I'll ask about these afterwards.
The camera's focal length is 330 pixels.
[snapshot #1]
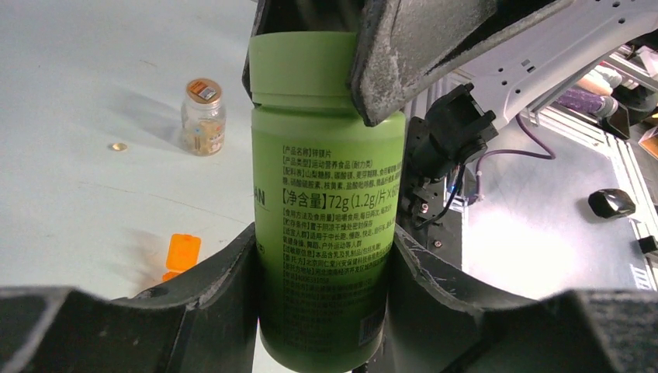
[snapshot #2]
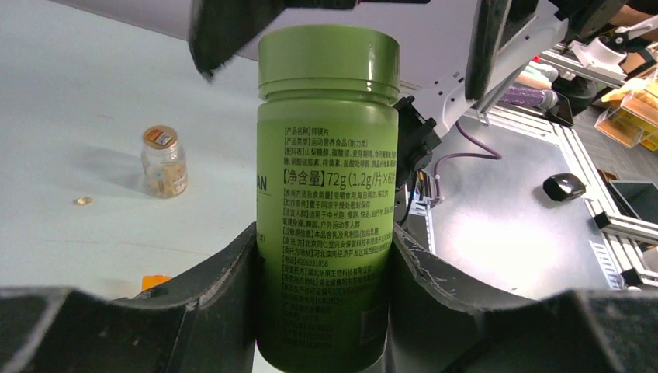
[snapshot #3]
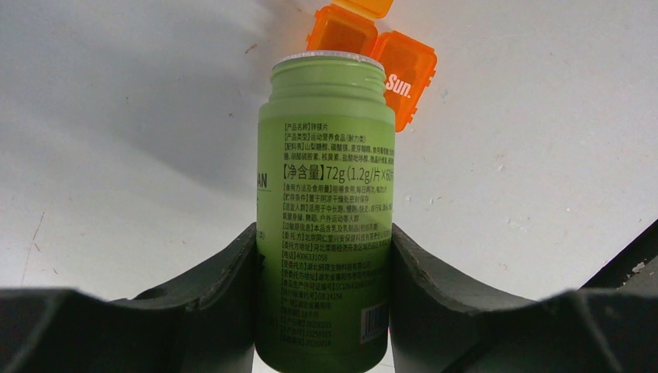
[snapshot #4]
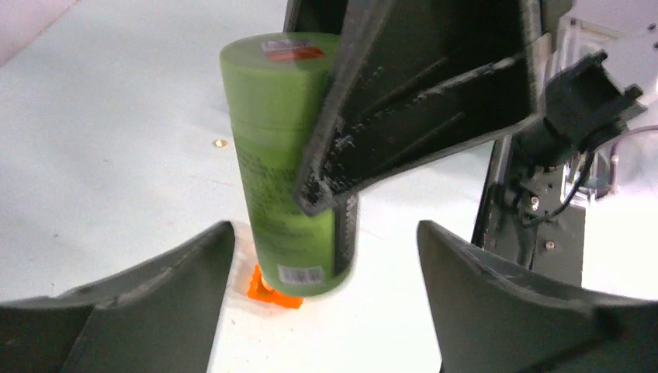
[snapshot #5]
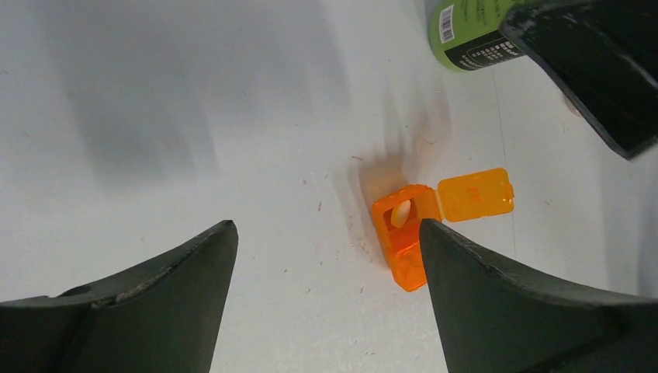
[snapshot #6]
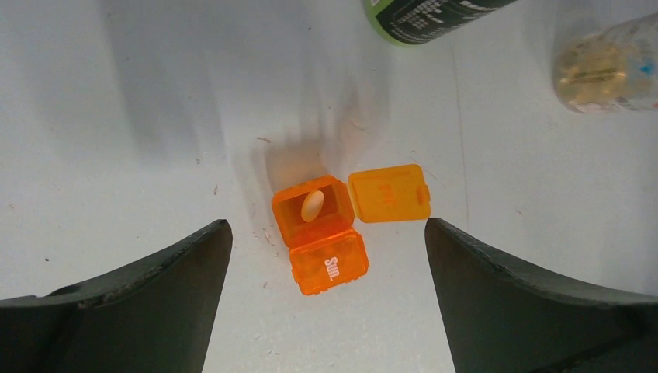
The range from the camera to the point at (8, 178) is 0.157 m.
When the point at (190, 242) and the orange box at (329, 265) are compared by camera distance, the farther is the orange box at (329, 265).
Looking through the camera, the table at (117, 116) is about 0.163 m away.
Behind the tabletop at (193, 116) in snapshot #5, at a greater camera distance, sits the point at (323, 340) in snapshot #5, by 0.039 m.
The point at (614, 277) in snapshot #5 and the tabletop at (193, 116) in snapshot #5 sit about 0.391 m from each other.
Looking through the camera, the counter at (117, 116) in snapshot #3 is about 0.184 m away.
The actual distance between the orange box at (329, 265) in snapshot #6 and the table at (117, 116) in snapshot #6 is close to 0.129 m.
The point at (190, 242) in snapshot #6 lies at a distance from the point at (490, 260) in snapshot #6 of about 0.095 m.
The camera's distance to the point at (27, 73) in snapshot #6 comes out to 0.152 m.
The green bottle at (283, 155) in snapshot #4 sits 0.108 m from the camera.
